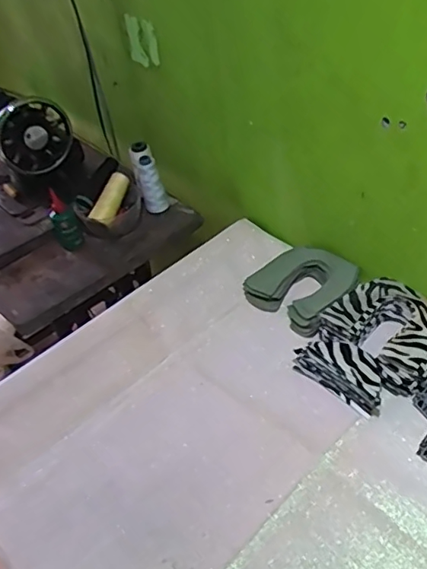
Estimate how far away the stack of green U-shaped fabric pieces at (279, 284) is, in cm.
85.5
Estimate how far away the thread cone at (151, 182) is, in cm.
102.5
